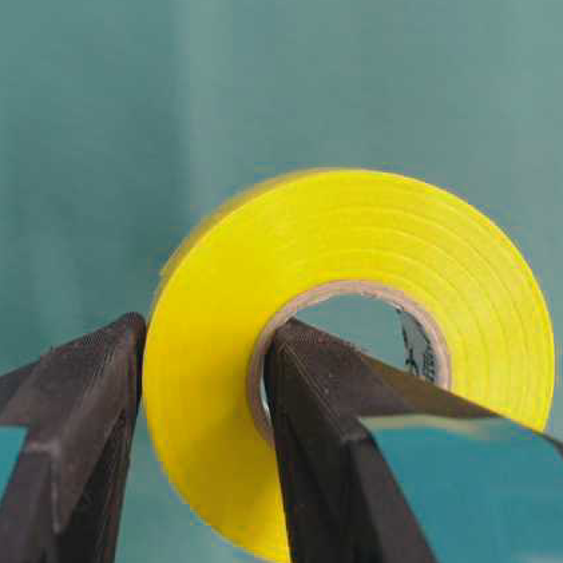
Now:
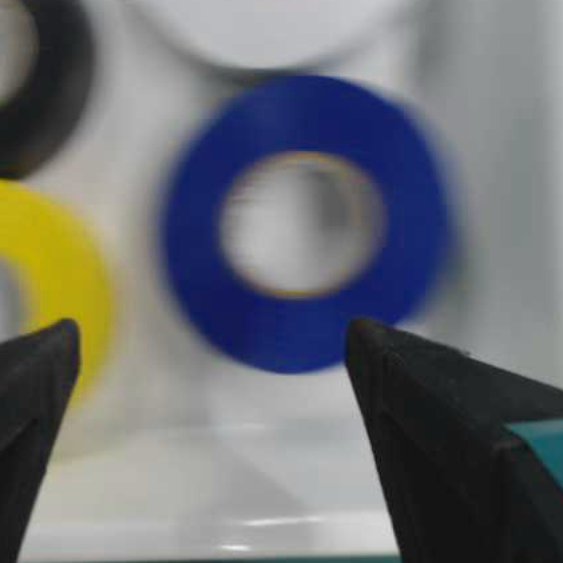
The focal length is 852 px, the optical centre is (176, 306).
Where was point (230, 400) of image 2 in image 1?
out of view
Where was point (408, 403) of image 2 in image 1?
on the gripper
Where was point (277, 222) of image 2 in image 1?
out of view
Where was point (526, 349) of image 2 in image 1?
out of view
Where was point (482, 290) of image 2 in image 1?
out of view
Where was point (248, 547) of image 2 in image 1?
out of view
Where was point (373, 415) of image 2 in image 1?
on the gripper
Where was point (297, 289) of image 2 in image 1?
out of view
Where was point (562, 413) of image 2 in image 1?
on the gripper
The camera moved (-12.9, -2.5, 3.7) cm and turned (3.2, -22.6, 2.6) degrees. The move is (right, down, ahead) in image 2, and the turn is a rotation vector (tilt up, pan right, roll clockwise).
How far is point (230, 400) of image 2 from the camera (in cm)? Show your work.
In image 1: out of view, so can't triangulate
Depth by eye ≈ 23.3 cm
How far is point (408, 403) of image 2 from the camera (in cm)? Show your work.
In image 1: it moves with the camera, so can't triangulate
Depth by eye ≈ 12.5 cm
